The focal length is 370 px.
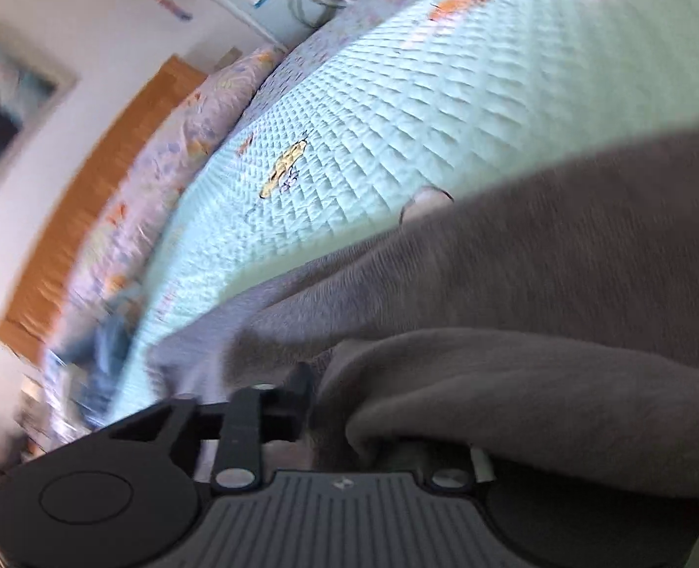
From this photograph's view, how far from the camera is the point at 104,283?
99.7cm

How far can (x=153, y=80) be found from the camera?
1572 mm

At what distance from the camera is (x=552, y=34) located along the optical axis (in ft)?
0.68

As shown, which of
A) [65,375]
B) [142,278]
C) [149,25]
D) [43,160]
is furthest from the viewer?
[149,25]

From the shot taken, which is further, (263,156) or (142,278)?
(142,278)

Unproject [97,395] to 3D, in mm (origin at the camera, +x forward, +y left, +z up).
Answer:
(607, 522, -231)

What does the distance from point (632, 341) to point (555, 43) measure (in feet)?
0.79

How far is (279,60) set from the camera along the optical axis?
147.6cm

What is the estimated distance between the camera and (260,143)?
689mm

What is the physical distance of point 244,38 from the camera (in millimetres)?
2127

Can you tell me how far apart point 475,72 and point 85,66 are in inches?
87.37

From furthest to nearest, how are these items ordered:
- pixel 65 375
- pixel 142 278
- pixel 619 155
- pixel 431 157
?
1. pixel 142 278
2. pixel 65 375
3. pixel 431 157
4. pixel 619 155

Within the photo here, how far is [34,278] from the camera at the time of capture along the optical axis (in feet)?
3.86

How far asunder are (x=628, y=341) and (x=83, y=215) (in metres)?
1.84

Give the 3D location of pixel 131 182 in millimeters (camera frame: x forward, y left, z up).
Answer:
(1192, 832, 390)

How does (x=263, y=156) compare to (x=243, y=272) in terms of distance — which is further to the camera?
(x=263, y=156)

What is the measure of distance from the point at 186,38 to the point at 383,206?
2458 mm

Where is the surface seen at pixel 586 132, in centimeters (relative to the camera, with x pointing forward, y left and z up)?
(15.3, -12.6, 8.0)

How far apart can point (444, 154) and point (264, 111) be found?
835mm

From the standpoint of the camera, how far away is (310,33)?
7.010ft

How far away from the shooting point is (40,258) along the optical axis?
1.20 metres

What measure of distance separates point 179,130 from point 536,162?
142.0cm

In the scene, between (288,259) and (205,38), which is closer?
(288,259)
